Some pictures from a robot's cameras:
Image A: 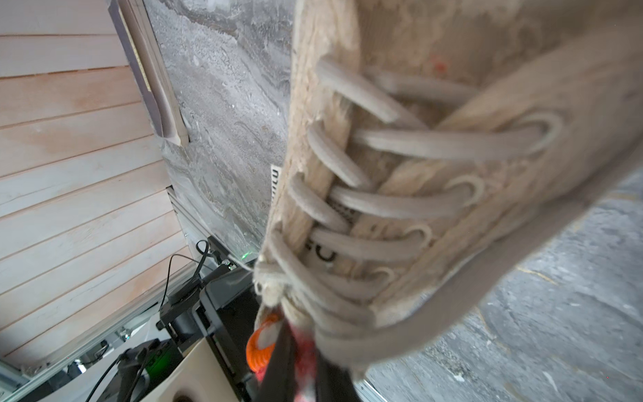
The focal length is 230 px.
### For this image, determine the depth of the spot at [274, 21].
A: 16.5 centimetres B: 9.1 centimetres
A

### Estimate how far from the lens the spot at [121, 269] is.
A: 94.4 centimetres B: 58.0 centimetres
B

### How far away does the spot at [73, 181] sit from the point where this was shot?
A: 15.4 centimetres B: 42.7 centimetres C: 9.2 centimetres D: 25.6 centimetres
B

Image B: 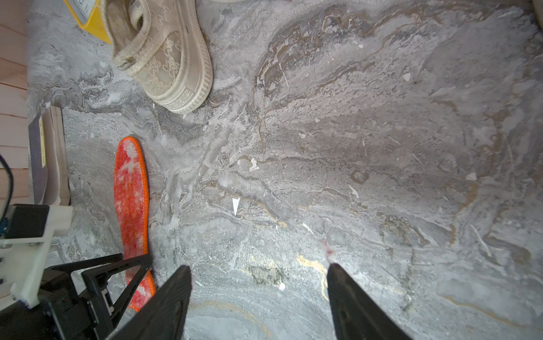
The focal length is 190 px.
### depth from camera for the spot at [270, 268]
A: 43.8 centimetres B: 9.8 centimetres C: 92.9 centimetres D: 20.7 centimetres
D

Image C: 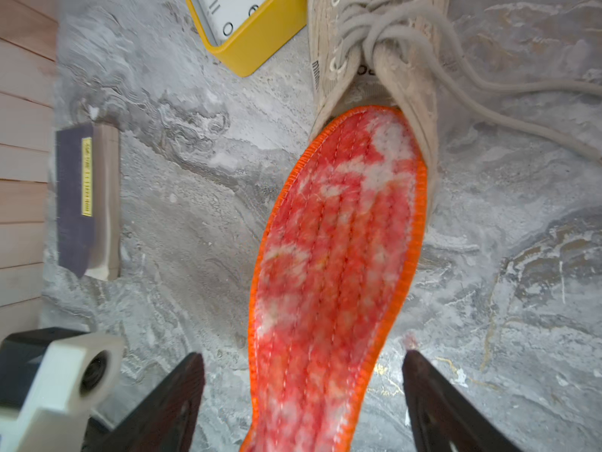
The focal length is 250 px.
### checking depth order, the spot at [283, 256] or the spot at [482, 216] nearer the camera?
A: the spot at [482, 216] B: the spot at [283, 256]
B

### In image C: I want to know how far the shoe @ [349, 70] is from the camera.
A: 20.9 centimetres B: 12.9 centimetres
B

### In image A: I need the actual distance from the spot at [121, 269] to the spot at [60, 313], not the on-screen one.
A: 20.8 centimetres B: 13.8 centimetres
B

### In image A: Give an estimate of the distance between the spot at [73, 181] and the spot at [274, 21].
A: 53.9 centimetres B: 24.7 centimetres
A

